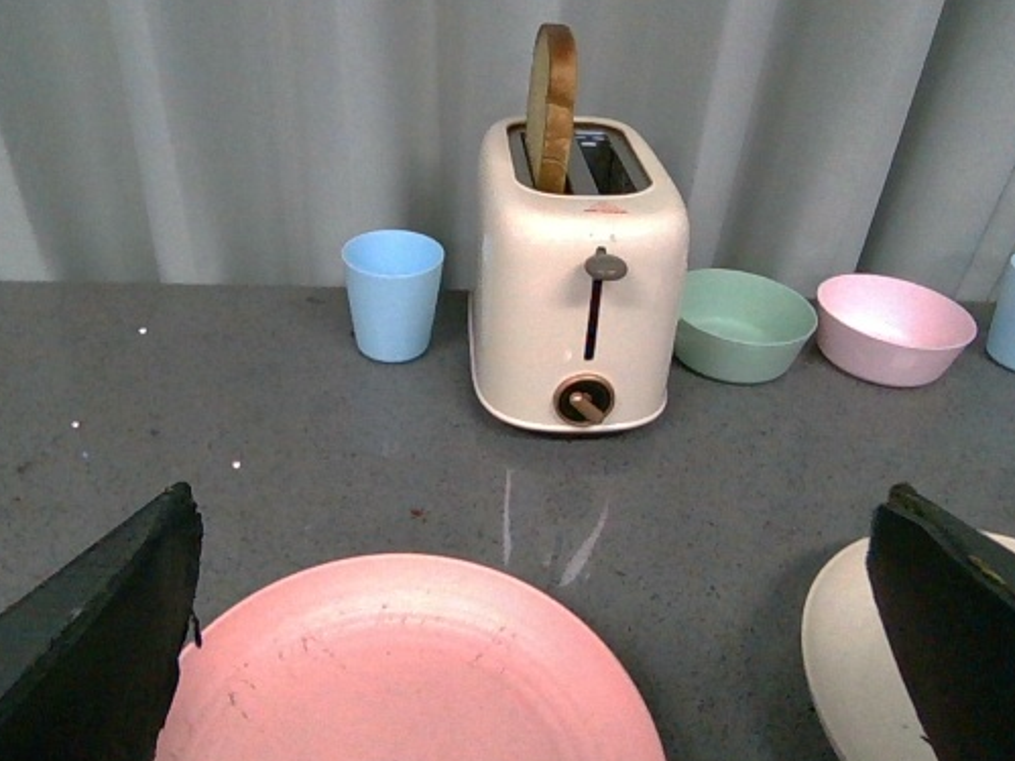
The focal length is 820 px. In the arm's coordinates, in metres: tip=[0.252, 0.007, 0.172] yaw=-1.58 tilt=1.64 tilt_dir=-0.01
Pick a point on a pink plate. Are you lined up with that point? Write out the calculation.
Pink plate: pixel (409, 698)
Spot straight below the gripper: below the image
Gap right in the image ≈ -0.025 m
Gap up in the image ≈ 0.184 m
Image right, in the arm's axes = (cos(yaw), sin(yaw)) = (cos(-1.58), sin(-1.58)) = (-0.009, -1.000)
Image up, in the arm's axes = (-sin(yaw), cos(yaw)) = (1.000, -0.009)
Move = gap right · image right + gap up · image up = -0.025 · (-0.009, -1.000) + 0.184 · (1.000, -0.009) = (0.184, 0.023) m
New position = tip + move = (0.252, 0.007) + (0.184, 0.023) = (0.436, 0.030) m
Distance to move = √(0.184² + 0.023²) = 0.185 m
Lined up (within 0.02 m)? 0.185 ≥ 0.02, so no
